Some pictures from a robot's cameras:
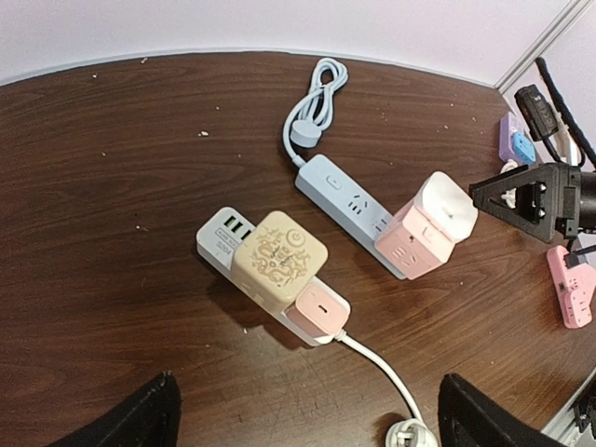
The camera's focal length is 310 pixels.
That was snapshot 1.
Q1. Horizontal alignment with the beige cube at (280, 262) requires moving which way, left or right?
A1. Left

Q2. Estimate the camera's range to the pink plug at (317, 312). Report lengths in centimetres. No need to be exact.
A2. 24 cm

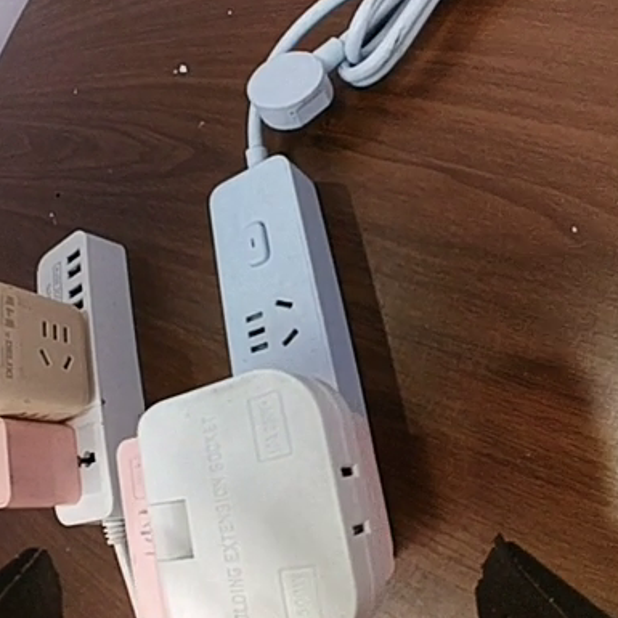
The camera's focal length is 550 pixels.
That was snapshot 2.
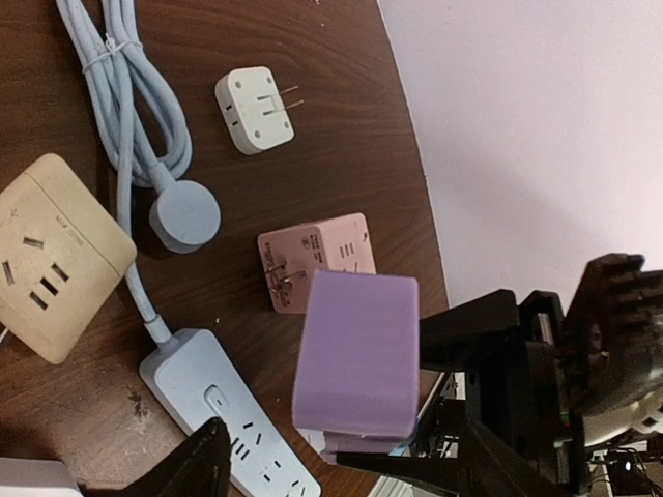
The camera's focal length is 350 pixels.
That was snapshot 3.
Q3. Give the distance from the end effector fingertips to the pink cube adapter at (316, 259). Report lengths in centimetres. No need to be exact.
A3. 14 cm

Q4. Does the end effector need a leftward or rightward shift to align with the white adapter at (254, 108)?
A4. Left

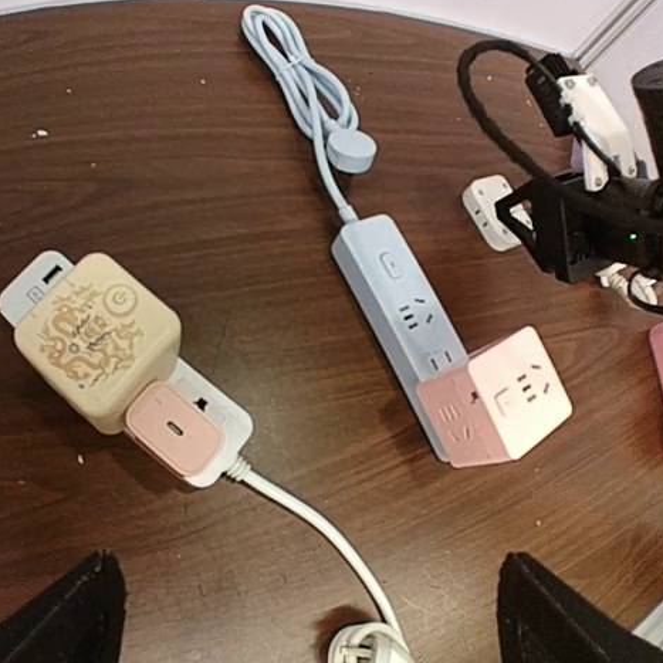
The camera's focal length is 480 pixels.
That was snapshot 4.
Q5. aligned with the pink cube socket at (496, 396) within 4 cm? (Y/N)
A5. N

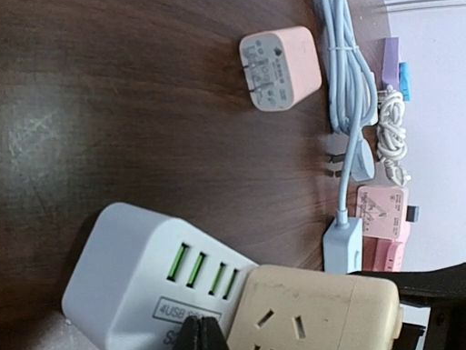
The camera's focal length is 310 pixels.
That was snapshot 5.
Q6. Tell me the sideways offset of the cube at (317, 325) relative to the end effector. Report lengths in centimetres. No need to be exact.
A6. Right 4 cm

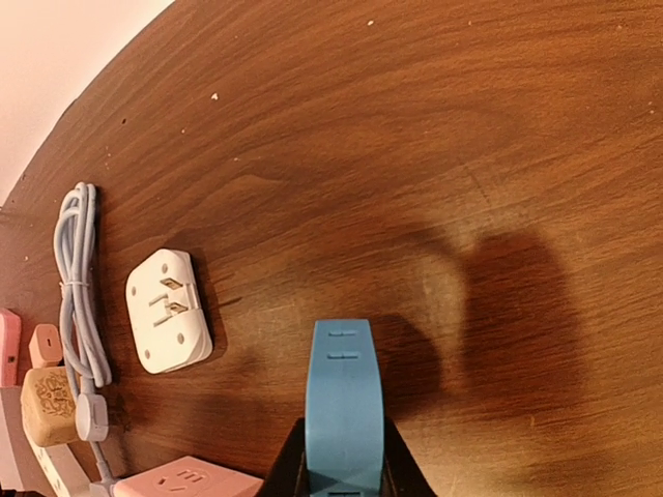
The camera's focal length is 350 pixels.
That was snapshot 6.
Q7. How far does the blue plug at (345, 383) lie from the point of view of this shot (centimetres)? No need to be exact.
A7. 7 cm

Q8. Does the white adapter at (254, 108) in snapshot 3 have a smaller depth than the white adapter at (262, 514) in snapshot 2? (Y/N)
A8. N

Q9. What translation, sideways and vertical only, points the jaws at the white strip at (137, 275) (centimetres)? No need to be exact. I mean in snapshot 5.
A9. Left 2 cm / up 3 cm

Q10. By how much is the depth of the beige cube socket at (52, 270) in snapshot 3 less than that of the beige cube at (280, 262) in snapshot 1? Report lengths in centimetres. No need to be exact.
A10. 13 cm

